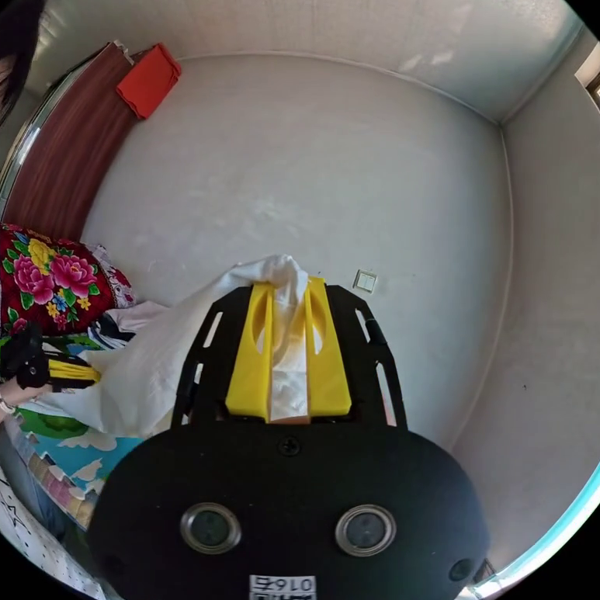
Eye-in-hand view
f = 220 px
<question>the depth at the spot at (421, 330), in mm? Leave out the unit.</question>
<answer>1494</answer>
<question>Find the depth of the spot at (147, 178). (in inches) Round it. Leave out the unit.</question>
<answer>56</answer>
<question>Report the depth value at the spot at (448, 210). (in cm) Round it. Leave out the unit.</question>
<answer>145</answer>
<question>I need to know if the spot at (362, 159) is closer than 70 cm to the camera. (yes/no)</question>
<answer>no</answer>
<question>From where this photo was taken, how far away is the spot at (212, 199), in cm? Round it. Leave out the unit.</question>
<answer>143</answer>
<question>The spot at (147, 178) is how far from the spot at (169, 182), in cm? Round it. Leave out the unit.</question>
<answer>27</answer>
